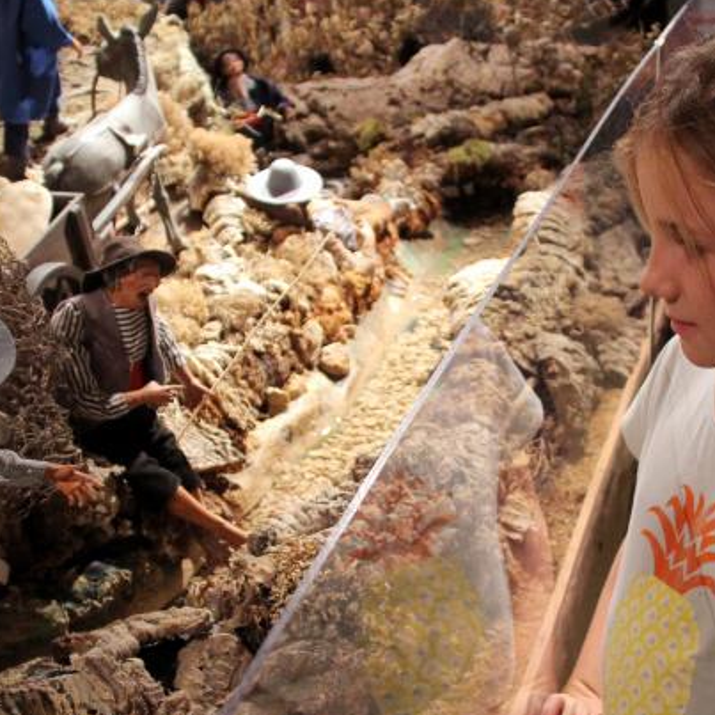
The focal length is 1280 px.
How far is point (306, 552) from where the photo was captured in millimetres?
3885

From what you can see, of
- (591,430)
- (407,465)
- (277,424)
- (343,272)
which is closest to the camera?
(407,465)

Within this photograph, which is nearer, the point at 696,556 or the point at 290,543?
the point at 696,556

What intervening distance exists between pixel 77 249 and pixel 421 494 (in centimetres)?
262

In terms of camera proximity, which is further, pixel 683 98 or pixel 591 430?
pixel 591 430

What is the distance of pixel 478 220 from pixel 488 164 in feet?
1.01

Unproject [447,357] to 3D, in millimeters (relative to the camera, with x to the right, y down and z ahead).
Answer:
(174, 0, 2453)

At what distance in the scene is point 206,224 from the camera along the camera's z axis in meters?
6.22

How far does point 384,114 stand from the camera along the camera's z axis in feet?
24.1

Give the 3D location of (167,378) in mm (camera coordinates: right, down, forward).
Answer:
(-621, 70, 4202)

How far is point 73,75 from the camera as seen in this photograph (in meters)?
7.03

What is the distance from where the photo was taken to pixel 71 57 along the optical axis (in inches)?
284

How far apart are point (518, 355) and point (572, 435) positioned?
0.19 meters

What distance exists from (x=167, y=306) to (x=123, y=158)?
0.68 m

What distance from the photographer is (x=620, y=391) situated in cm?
291

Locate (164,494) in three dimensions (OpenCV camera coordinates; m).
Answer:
(-0.63, 0.44, 4.16)

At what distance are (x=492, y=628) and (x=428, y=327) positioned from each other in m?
3.75

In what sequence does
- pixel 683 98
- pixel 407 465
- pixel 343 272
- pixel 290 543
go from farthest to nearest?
pixel 343 272 > pixel 290 543 > pixel 407 465 > pixel 683 98

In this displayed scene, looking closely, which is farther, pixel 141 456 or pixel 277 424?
pixel 277 424

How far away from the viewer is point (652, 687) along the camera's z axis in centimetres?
143

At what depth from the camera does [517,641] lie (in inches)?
80.6

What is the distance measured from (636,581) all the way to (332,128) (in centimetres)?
594

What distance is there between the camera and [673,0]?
804 centimetres
